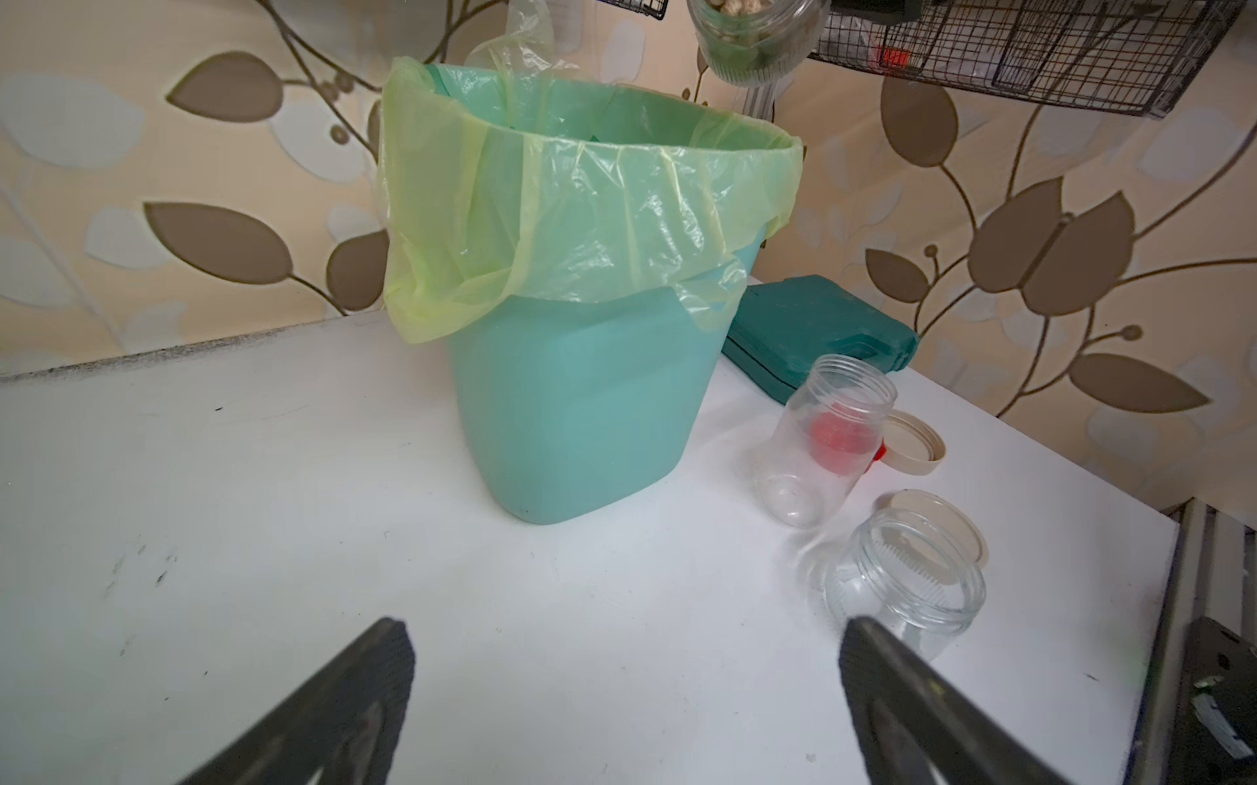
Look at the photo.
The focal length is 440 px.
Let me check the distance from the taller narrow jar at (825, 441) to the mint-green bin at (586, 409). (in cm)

approx 18.5 cm

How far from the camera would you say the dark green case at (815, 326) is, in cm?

It's about 55.4 cm away.

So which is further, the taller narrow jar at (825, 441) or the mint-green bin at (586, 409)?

The more distant is the taller narrow jar.

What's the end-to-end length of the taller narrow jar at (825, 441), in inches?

5.6 in or so.

